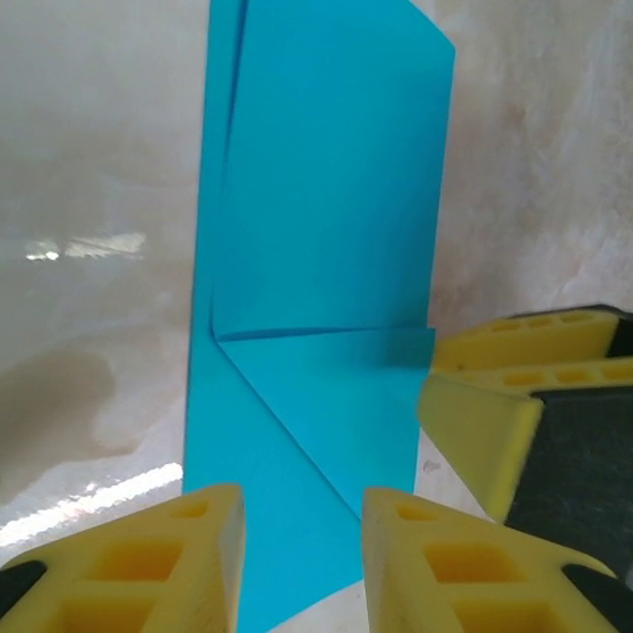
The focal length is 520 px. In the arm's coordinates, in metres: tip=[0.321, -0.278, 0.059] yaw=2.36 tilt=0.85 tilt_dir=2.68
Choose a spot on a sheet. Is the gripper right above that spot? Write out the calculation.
Sheet: pixel (329, 238)
Going straight down, the gripper lands at: (167, 436)
Gap right in the image ≈ 0.055 m
Gap up in the image ≈ 0.044 m
Image right, in the arm's axes = (cos(yaw), sin(yaw)) = (cos(2.36), sin(2.36)) = (-0.710, 0.704)
Image up, in the arm's axes = (-sin(yaw), cos(yaw)) = (-0.704, -0.710)
Move = gap right · image right + gap up · image up = 0.055 · (-0.710, 0.704) + 0.044 · (-0.704, -0.710) = (-0.070, 0.007) m
Goal = tip + move = (0.321, -0.278) + (-0.070, 0.007) = (0.251, -0.271) m
Distance to move = √((-0.070)² + 0.007²) = 0.070 m
Lined up (within 0.02 m)? 0.070 ≥ 0.02, so no
